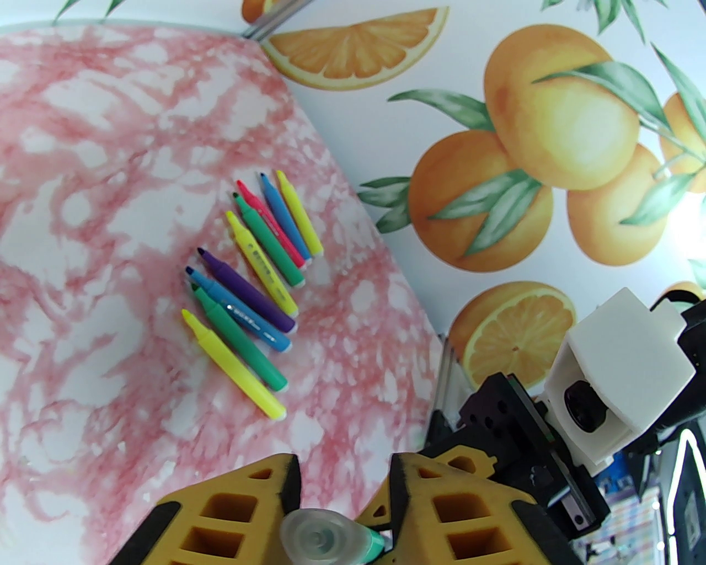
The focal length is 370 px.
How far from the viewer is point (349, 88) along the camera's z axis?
1.964 feet

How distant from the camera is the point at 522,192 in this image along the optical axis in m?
0.59

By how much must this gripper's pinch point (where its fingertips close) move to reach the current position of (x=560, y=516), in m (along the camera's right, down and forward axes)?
(0.105, 0.060, 0.029)

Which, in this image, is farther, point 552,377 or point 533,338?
point 533,338

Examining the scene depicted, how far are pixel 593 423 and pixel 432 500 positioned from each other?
0.06m

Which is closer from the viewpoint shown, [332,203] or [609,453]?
[609,453]

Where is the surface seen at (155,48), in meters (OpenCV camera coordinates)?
(-0.227, -0.284, 0.333)

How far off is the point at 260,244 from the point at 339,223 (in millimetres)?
190

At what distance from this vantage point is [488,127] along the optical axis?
0.56 meters

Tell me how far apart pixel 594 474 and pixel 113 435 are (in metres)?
0.27

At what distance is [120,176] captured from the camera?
25.7cm

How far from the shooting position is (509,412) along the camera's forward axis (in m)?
0.15

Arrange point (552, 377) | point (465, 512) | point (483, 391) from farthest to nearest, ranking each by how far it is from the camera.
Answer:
point (483, 391) > point (552, 377) > point (465, 512)

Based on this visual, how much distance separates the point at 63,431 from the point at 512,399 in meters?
0.24

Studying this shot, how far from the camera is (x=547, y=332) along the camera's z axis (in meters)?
0.69

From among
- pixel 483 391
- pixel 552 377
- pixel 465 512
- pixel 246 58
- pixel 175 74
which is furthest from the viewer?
pixel 246 58

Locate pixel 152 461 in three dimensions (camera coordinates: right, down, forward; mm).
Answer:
(-125, 116, 200)

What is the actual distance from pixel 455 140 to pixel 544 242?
0.806 feet

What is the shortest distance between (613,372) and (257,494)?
0.09 m

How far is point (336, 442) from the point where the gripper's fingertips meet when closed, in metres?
0.29

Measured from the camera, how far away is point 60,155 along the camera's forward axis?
208mm

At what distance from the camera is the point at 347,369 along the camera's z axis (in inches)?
16.77

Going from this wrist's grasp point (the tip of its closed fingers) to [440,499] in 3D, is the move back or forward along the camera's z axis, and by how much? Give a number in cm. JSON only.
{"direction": "back", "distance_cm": 2.4}

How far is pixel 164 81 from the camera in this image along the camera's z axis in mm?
333

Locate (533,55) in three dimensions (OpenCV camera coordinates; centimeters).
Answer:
(31.9, -38.4, 46.8)

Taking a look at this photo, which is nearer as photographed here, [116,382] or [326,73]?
[116,382]

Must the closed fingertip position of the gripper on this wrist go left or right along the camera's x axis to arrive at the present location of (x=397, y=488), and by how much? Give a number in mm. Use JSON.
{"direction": "right", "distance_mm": 18}
